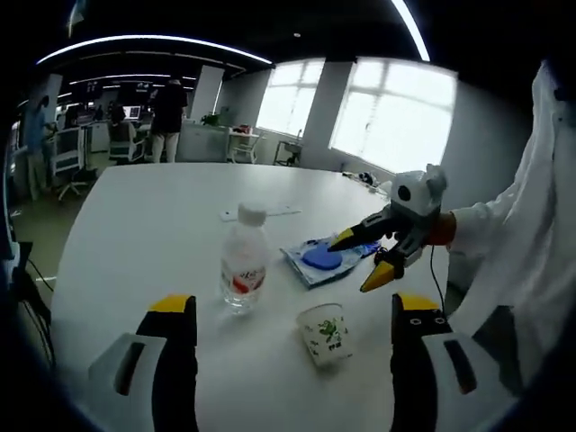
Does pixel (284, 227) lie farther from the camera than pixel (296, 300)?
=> Yes.
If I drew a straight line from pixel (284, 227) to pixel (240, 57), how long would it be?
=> Roughly 5.37 m.
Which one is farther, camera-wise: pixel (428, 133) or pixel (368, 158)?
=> Pixel (368, 158) is the farther one.
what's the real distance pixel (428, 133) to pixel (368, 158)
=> Just about 1.00 m.
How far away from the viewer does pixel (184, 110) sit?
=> Depth: 2.00 m.
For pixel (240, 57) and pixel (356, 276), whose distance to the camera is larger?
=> Pixel (240, 57) is the farther one.
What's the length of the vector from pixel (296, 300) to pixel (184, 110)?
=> My estimate is 2.77 m.
